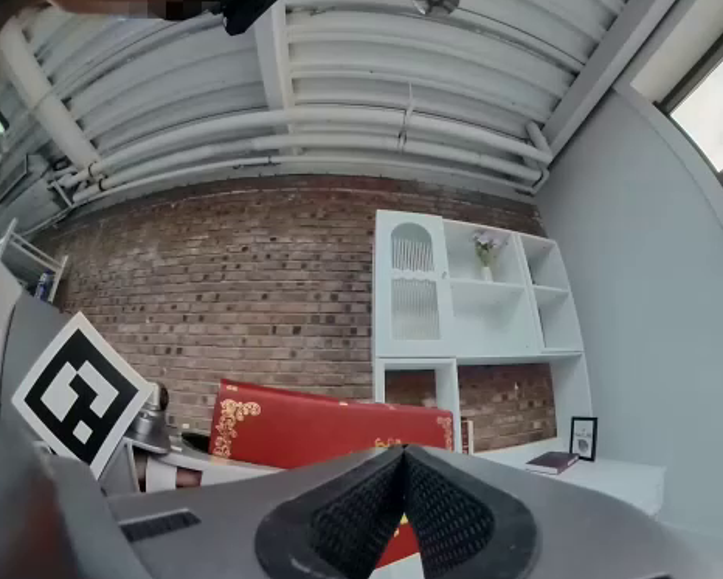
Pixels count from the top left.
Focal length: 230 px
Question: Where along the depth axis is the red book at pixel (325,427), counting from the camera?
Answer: ~14.4 centimetres

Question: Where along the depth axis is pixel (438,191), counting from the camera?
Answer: ~158.6 centimetres

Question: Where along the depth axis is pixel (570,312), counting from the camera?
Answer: ~88.2 centimetres

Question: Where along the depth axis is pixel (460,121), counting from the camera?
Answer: ~145.8 centimetres

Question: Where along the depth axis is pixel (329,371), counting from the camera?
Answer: ~105.3 centimetres

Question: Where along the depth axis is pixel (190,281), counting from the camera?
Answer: ~125.9 centimetres

